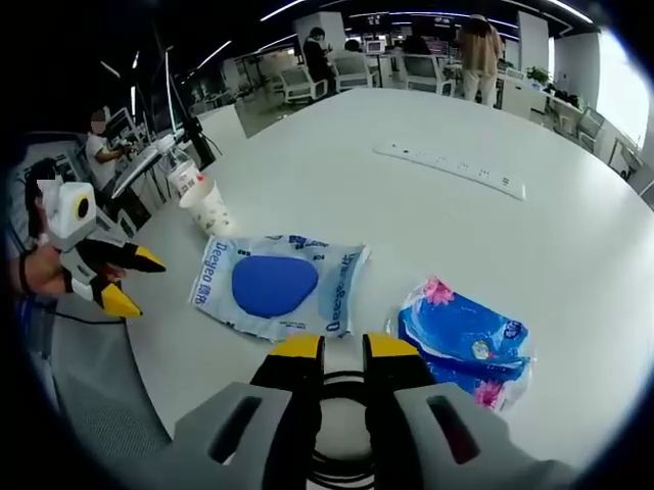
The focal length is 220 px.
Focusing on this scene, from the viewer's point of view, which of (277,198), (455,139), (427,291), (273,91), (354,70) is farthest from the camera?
(273,91)

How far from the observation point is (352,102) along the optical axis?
0.68 m

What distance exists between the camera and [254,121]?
130.49 inches

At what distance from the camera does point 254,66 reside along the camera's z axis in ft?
11.83

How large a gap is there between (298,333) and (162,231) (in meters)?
0.42

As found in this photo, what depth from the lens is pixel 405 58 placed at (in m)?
1.66

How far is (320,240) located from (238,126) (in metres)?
1.99

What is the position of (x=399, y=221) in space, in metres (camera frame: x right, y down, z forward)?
(0.078, -0.022, 0.265)

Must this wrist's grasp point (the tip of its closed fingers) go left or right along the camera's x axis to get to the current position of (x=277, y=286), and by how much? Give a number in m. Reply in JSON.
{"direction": "left", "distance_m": 0.076}

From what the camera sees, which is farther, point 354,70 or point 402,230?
point 354,70

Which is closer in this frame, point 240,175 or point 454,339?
point 454,339

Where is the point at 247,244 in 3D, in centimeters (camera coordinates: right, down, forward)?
(-11.7, 0.8, 26.6)

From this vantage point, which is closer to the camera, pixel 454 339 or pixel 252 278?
pixel 454 339

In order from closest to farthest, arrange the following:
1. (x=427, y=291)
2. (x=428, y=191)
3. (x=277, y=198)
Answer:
(x=427, y=291) < (x=428, y=191) < (x=277, y=198)

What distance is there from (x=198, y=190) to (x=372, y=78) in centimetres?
307.5

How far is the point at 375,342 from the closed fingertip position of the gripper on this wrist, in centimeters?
3.9

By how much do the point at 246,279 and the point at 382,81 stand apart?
3.88 metres

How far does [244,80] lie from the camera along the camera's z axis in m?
3.82

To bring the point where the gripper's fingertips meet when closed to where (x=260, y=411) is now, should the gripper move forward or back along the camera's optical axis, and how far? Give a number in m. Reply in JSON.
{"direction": "back", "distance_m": 0.084}

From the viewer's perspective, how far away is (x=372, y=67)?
2.56 metres

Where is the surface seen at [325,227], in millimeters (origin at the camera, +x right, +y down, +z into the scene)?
(-16, -15, 281)

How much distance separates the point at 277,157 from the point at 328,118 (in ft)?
0.79

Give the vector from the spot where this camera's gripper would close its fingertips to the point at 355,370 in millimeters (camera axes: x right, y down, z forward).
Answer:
(4, 59, 35)

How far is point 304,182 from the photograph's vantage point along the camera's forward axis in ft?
1.19

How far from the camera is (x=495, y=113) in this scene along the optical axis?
51.0 centimetres

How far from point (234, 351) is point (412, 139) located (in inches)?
18.88

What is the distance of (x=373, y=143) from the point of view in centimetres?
41.6
